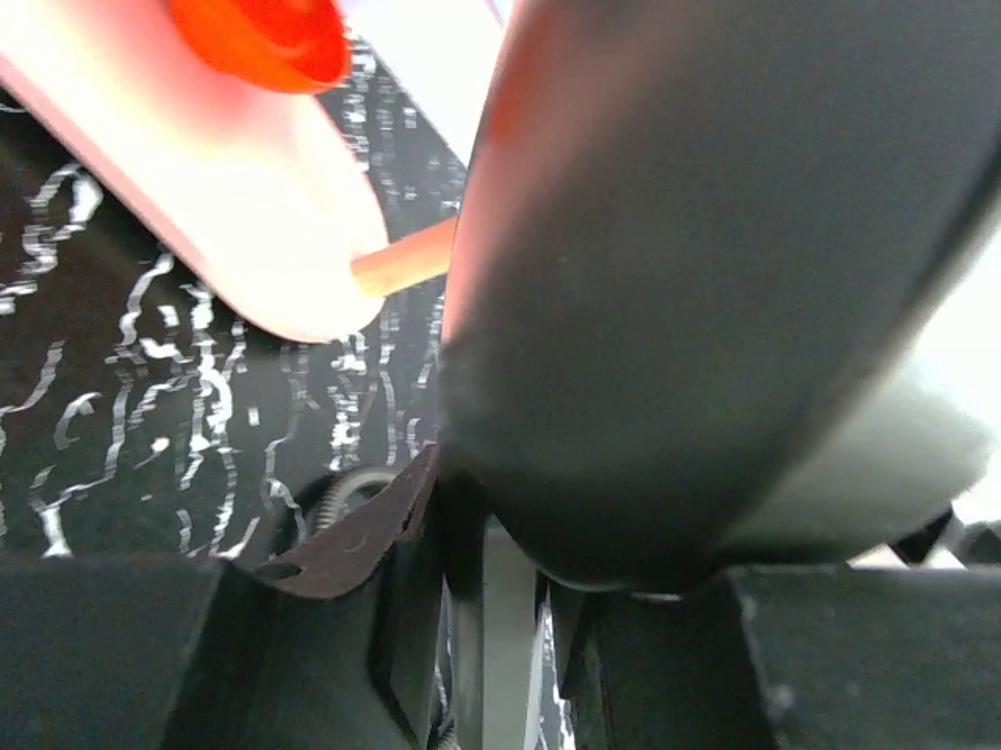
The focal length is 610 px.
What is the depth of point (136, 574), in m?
0.035
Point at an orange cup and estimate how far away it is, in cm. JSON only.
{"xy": [238, 38], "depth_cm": 30.0}
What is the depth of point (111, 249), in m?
0.290
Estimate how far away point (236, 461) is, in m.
0.322
